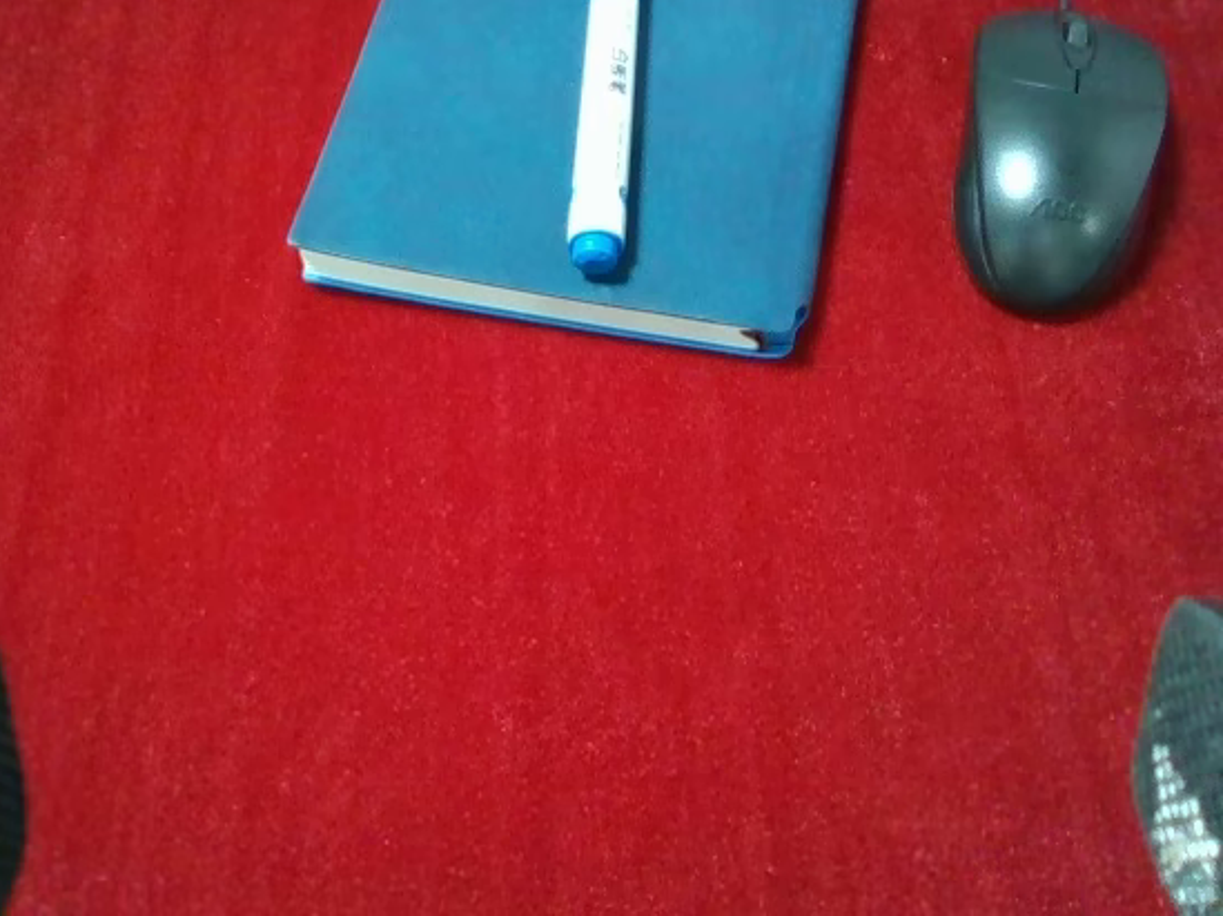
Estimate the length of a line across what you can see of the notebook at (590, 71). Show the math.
True span ≈ 15.3 cm
Endpoints: (369, 35), (837, 111)
Span in the image = √((837 - 369)² + (111 - 35)²) = 474 px
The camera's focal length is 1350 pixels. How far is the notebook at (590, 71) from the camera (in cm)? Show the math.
Distance = focal length · true span / span in the image = 1350 · 15.3 / 474 = 43.6 cm
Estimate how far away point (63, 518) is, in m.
0.384
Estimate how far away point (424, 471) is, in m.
0.385
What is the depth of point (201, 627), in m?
0.365
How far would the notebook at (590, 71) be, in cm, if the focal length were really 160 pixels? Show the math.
Distance = focal length · true span / span in the image = 160 · 15.3 / 474 = 5.2 cm
